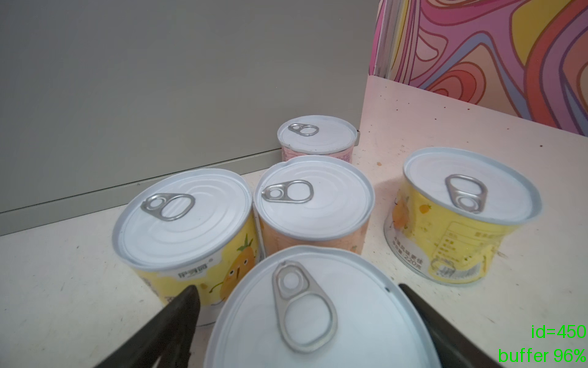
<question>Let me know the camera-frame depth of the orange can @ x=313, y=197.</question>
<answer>0.129 m</answer>
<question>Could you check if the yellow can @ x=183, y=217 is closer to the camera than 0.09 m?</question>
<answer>No</answer>
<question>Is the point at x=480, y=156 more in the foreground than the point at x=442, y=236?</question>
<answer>No</answer>
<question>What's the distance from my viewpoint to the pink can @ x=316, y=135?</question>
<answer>0.193 m</answer>
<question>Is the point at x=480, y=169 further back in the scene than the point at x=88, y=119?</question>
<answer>No</answer>
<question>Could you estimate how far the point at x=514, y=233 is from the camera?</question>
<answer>0.177 m</answer>
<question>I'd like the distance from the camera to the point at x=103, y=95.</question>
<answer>0.165 m</answer>
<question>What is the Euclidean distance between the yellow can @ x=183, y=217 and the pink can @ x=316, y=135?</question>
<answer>0.127 m</answer>
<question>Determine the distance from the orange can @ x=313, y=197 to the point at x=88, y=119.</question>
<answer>0.196 m</answer>
